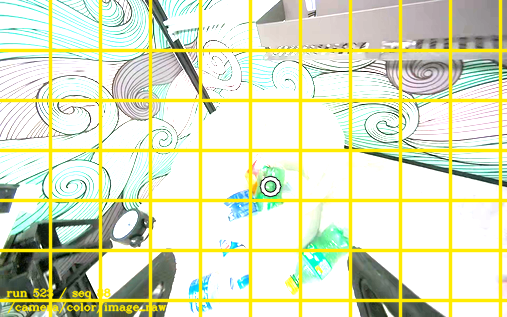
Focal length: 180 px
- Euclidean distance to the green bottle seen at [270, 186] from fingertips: 12 inches
